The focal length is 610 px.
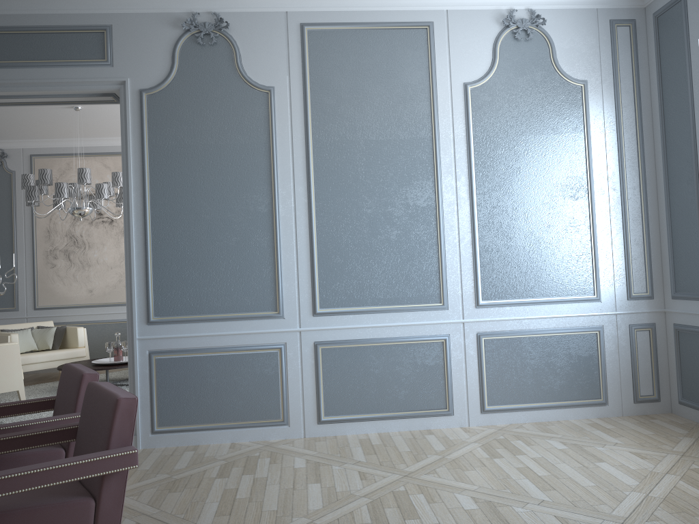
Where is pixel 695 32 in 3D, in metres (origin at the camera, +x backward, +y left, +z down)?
(-3.52, -2.01, -1.27)

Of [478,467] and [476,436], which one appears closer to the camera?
[478,467]

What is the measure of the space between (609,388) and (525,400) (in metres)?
0.56

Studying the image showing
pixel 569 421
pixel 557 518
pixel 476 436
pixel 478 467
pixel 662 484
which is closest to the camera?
pixel 557 518

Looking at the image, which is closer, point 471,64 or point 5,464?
point 5,464

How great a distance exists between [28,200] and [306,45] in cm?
328

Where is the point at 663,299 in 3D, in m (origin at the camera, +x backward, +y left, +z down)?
(-3.93, -2.04, 0.31)

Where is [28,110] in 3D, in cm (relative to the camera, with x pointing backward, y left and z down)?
(-594, 315, -139)

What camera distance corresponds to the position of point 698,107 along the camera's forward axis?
11.5ft

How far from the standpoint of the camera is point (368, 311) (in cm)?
376

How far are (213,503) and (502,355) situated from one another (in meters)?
1.99

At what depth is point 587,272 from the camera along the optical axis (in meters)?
3.90

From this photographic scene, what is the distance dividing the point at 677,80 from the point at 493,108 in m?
1.11

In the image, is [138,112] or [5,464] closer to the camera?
[5,464]

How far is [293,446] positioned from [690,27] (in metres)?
3.39

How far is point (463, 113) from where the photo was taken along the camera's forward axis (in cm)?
387

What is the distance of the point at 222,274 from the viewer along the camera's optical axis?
146 inches

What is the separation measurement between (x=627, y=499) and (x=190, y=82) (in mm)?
3229

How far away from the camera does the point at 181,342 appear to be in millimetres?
3674

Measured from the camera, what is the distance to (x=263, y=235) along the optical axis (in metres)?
3.74

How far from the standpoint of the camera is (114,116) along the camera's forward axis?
6.29 m

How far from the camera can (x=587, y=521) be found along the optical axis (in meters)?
2.32

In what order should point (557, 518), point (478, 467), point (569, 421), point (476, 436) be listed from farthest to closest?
point (569, 421)
point (476, 436)
point (478, 467)
point (557, 518)
